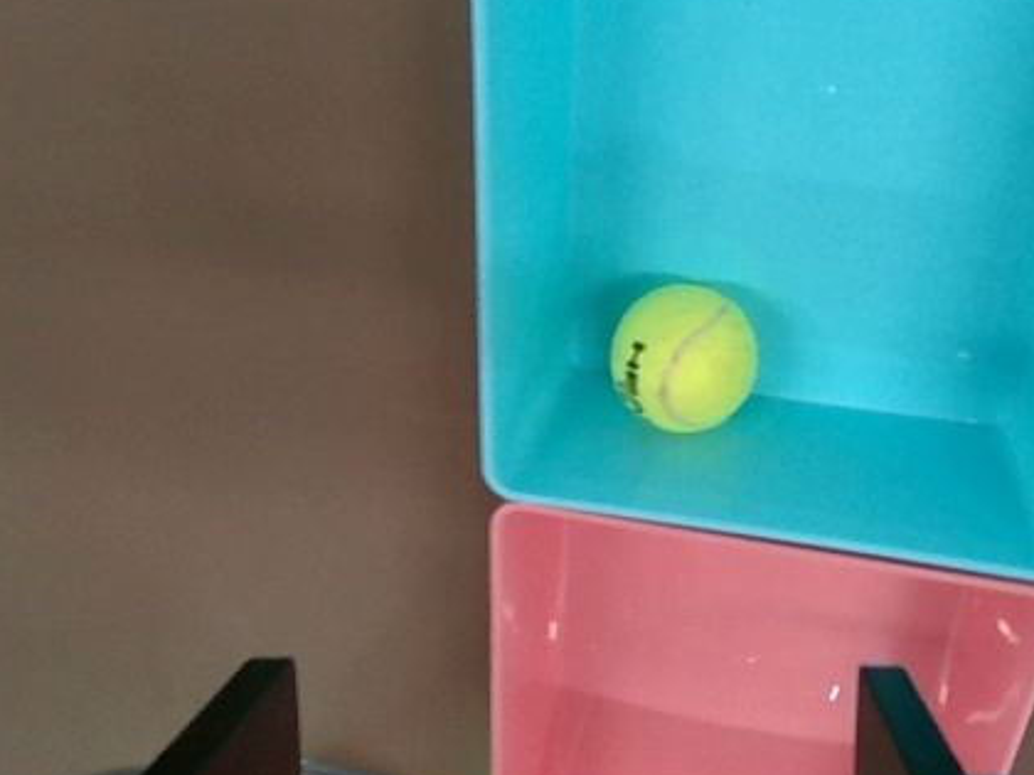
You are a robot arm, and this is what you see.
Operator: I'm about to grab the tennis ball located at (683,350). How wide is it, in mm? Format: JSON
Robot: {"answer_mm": 65}
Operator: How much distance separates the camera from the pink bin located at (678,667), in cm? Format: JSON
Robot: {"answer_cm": 54.6}
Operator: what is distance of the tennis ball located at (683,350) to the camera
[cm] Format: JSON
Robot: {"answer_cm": 41.1}
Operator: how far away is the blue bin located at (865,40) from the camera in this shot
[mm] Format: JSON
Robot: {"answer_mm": 382}
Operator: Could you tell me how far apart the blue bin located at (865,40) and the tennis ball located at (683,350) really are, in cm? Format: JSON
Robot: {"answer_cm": 14.7}
